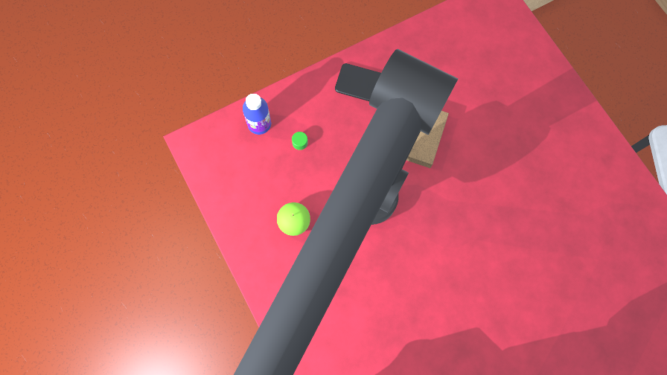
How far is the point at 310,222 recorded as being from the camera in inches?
44.66

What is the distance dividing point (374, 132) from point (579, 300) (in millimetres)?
662

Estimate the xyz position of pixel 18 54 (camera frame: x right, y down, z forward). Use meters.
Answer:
(-1.285, -0.543, 2.232)

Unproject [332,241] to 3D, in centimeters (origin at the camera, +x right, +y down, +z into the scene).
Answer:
(-0.1, 6.7, 68.1)

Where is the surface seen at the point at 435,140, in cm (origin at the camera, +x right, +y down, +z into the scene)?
(21.6, -9.9, 116.3)

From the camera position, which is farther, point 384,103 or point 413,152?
point 413,152

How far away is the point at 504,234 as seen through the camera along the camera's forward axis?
1.138 metres

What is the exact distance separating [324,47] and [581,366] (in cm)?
161.4

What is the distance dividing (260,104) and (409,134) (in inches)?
17.93

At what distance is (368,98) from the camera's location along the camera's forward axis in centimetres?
120.7

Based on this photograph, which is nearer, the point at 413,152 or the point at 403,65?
the point at 403,65

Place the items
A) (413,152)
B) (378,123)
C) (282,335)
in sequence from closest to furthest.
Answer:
(282,335)
(378,123)
(413,152)

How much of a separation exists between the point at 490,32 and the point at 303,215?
624mm

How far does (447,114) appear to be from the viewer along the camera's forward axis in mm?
1181

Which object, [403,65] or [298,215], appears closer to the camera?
[403,65]

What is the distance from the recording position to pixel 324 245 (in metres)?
0.680

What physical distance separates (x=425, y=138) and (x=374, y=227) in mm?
219

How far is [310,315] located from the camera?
2.192 feet

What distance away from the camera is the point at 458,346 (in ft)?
3.519

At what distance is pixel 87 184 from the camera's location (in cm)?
208.8

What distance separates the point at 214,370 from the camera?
1.913 meters

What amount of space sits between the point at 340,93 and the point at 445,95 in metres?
0.533

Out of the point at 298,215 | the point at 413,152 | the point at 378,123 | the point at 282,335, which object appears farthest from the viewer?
the point at 413,152
